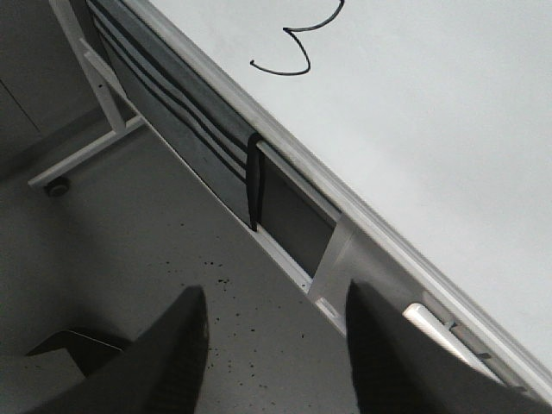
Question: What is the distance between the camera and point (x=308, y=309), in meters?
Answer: 1.108 meters.

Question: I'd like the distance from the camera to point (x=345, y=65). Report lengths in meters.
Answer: 0.314 meters.

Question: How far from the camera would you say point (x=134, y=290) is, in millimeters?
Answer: 1111 millimeters.

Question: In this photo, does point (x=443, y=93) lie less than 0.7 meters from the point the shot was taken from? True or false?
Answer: True.

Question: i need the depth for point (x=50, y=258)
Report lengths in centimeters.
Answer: 113.9 centimeters.

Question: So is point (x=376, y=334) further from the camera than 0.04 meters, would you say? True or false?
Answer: True.

